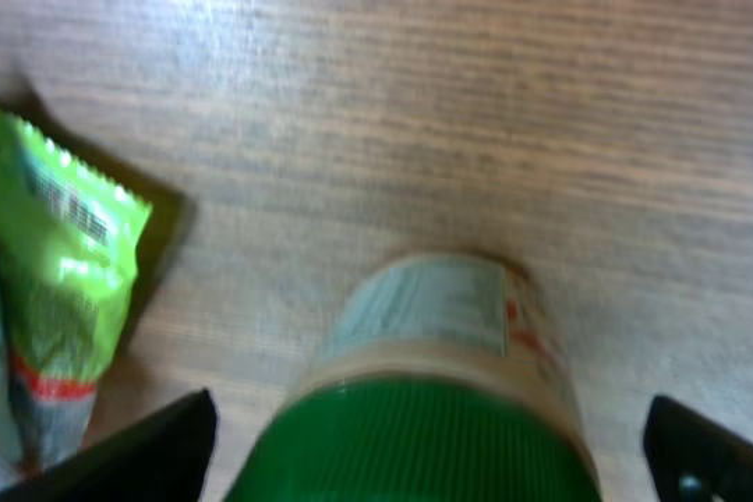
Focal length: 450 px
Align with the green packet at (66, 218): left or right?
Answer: left
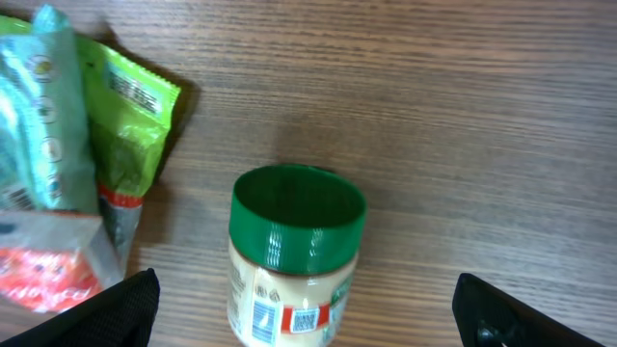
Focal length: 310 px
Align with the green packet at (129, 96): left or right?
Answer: left
